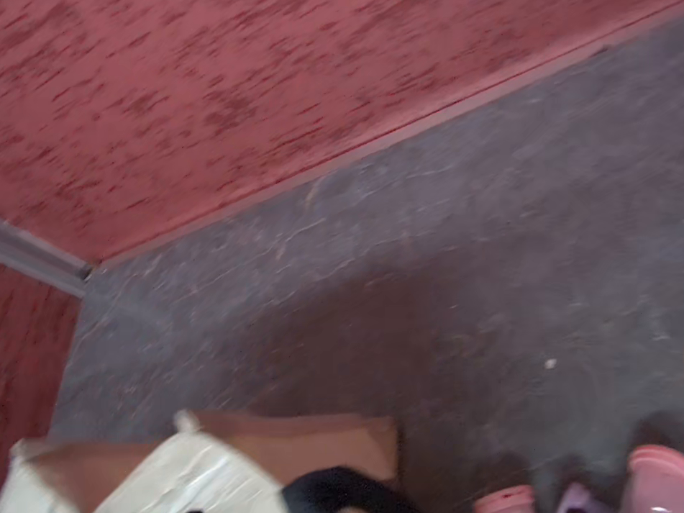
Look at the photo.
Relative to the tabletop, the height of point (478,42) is 5 cm.
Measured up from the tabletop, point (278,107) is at 8 cm.
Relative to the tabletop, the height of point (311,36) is 14 cm.
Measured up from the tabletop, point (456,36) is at 6 cm.
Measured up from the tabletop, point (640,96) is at 0 cm.
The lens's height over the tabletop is 40 cm.
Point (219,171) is 4 cm above the tabletop.
